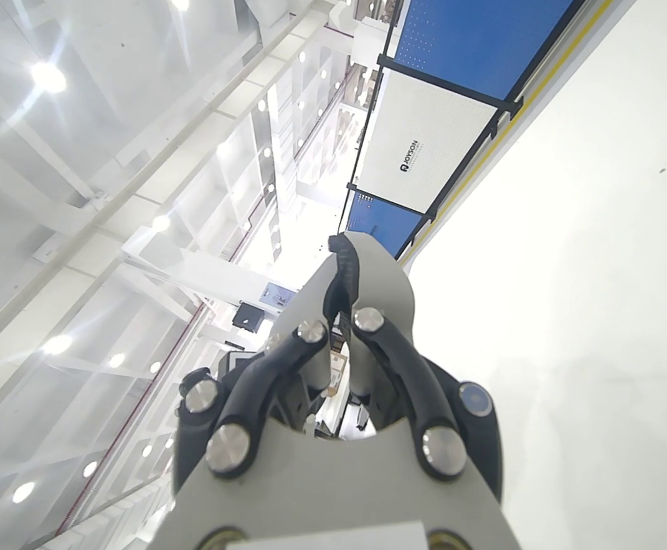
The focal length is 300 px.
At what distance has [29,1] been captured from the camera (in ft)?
12.685

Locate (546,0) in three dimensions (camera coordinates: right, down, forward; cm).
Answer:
(125.3, -160.8, 146.0)

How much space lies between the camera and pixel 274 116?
8.012 metres

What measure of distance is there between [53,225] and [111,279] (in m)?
1.370

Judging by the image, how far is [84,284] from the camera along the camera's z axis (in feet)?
17.643

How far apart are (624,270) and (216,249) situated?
8.800 metres

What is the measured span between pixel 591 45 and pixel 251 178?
8186mm

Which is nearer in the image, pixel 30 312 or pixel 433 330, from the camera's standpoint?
pixel 433 330

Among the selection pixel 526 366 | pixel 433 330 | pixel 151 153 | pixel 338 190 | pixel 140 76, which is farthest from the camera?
pixel 338 190

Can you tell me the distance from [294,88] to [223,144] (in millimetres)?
3220

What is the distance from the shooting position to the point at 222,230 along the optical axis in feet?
26.928

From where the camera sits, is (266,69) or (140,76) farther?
(266,69)

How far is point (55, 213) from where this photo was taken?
554.9cm

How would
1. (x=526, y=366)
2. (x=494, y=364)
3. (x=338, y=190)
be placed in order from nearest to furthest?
(x=526, y=366), (x=494, y=364), (x=338, y=190)

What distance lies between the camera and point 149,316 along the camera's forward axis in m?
7.458

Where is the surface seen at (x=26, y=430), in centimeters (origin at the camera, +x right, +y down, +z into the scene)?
(-581.8, 293.8, 577.7)

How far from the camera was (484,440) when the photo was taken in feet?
0.237

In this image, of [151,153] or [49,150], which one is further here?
[151,153]

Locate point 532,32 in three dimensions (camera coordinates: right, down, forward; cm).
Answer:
(126.8, -154.0, 159.7)

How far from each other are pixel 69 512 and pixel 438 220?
10209 millimetres

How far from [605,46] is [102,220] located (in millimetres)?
7550

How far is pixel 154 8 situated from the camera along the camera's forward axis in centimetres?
519.5

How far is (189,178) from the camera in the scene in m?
6.440
